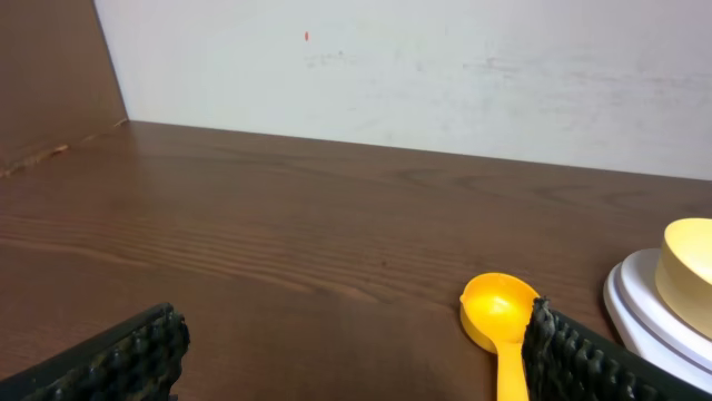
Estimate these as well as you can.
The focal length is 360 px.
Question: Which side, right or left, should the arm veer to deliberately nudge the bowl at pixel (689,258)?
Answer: right

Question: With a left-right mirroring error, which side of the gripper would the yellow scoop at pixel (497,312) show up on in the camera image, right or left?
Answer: left

